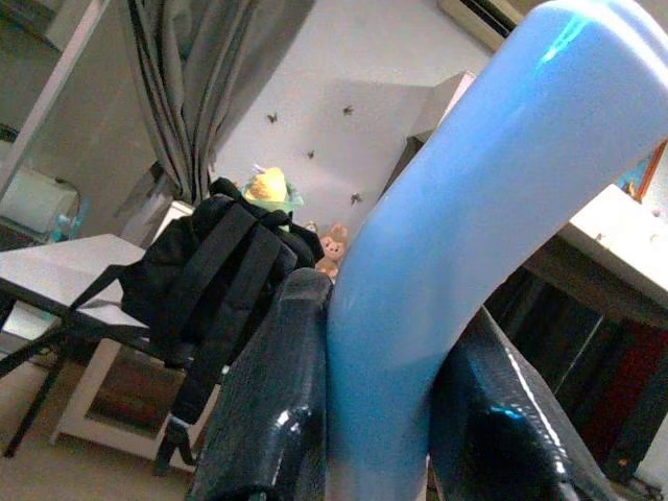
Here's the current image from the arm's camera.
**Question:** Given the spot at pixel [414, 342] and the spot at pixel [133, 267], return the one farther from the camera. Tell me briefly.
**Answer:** The farther one is the spot at pixel [133, 267].

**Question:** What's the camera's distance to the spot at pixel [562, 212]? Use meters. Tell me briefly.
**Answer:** About 0.060 meters.

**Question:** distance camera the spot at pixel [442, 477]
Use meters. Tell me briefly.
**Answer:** Roughly 0.065 meters.

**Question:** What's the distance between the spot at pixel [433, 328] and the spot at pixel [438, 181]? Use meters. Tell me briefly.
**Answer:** Somewhere around 0.022 meters.

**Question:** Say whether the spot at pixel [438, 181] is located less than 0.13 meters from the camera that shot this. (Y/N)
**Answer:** Y

